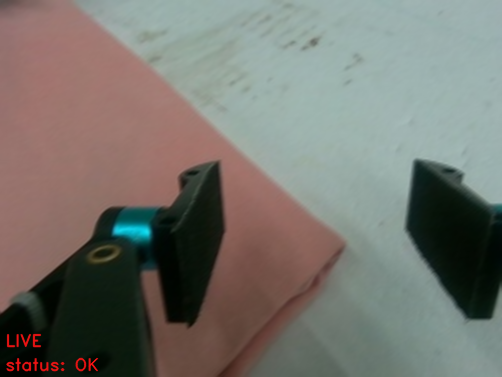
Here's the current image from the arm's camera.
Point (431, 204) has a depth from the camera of 9 cm.
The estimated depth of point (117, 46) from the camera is 23 cm.
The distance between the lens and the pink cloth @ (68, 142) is 18 cm.
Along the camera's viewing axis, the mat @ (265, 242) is 12 cm out.
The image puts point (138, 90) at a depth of 20 cm.
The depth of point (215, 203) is 10 cm.
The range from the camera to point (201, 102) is 19 cm.
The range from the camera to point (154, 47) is 23 cm.
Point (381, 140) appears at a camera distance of 16 cm.
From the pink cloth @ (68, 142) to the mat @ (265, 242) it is 12 cm.
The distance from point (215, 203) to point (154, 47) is 18 cm.
